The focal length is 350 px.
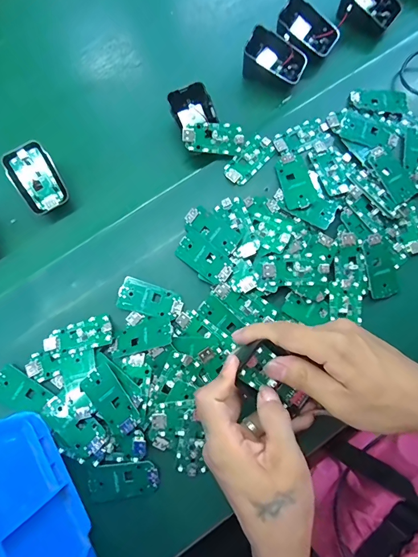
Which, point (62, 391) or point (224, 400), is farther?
point (62, 391)

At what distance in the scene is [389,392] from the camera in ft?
0.785

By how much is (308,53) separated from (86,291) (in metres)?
0.364

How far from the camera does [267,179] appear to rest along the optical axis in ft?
1.244

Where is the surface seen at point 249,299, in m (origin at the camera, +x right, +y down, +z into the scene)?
(0.040, 0.021, 0.347)

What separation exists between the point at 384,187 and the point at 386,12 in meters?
0.230

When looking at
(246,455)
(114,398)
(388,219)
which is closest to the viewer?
(246,455)

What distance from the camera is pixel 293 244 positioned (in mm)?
348

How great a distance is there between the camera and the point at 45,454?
1.016ft

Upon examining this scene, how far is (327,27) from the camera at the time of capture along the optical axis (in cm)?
40.5

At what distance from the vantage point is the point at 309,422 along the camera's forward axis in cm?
28.9

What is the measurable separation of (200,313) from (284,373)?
0.109 meters

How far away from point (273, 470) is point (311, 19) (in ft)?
1.551

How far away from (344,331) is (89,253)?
26.2cm

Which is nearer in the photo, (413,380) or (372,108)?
(413,380)

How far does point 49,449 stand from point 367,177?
40.9cm

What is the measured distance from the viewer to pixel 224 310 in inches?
13.54

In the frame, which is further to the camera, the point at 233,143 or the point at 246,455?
the point at 233,143

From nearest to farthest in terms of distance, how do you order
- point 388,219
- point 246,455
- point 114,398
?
point 246,455
point 114,398
point 388,219

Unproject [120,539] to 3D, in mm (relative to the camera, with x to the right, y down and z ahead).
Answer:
(-82, 242, 325)

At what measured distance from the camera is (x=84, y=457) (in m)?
0.317

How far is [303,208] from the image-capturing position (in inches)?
14.24

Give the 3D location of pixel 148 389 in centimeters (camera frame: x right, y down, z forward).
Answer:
(-5.6, 10.3, 32.6)
